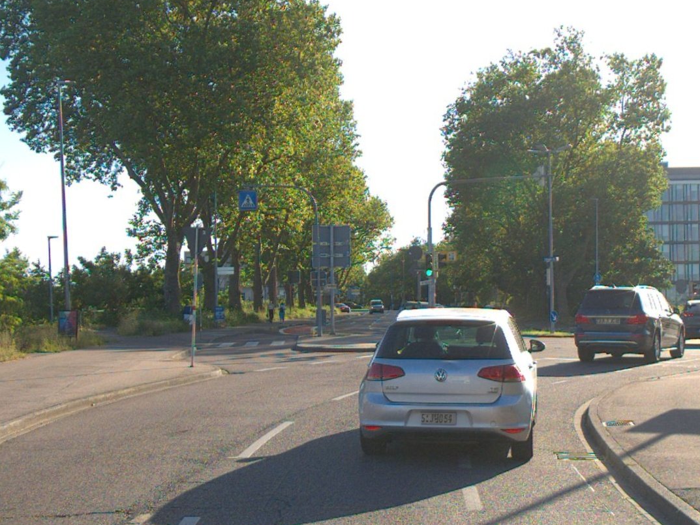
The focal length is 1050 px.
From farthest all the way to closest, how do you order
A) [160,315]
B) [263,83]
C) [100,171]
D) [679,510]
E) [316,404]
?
[100,171]
[160,315]
[263,83]
[316,404]
[679,510]

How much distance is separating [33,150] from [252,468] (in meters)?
55.0

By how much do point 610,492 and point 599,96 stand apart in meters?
73.0

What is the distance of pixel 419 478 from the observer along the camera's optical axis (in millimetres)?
9231

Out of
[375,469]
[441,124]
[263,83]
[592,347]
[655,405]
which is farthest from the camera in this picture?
[441,124]

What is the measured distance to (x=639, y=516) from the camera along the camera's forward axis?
7.69 metres

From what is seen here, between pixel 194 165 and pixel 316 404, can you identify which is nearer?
pixel 316 404

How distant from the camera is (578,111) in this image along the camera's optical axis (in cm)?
7809

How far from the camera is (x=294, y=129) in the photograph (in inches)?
2608

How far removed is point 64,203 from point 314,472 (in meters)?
28.8

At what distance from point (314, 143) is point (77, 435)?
5423 centimetres

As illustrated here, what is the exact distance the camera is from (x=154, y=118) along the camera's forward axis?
5107 cm

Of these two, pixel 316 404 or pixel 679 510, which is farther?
pixel 316 404

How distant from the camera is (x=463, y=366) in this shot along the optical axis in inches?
384

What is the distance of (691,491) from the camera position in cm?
812

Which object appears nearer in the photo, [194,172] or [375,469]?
[375,469]

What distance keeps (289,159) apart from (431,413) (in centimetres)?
5664

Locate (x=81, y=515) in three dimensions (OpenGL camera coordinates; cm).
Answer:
(-198, -177, -770)

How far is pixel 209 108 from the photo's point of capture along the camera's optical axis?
51.4m

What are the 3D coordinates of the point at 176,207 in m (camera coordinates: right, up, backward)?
(-9.83, 2.95, -59.76)

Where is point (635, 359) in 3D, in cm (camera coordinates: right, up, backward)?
(745, -242, -2741)

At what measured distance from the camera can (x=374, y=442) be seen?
9.91 m

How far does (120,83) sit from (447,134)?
32637 mm
